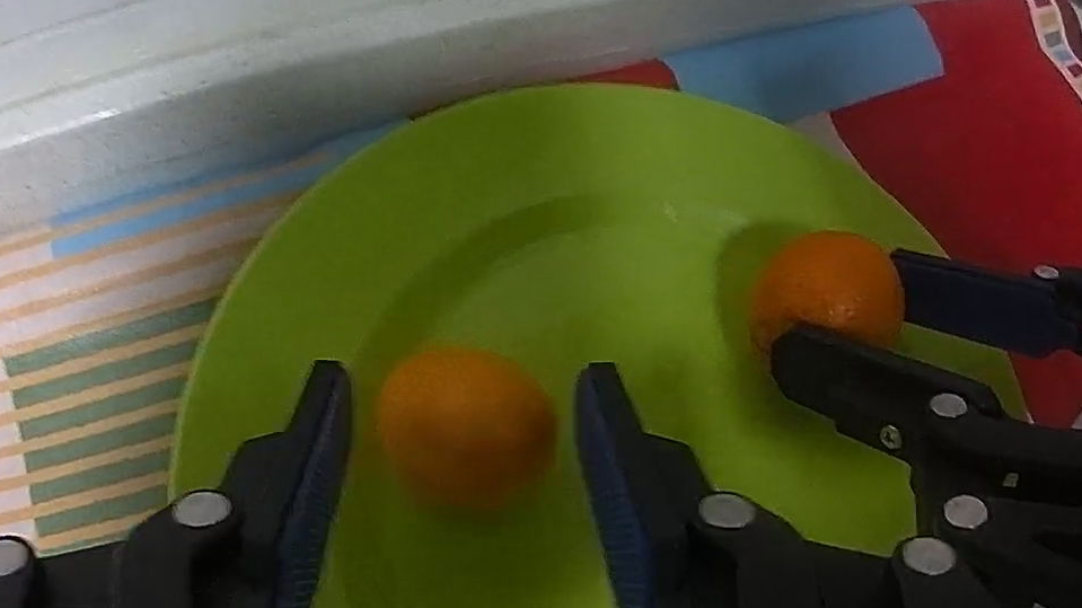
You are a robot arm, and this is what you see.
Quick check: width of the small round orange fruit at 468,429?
Maybe 3.3 centimeters.
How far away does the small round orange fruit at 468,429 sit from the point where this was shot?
Its depth is about 11.4 centimeters.
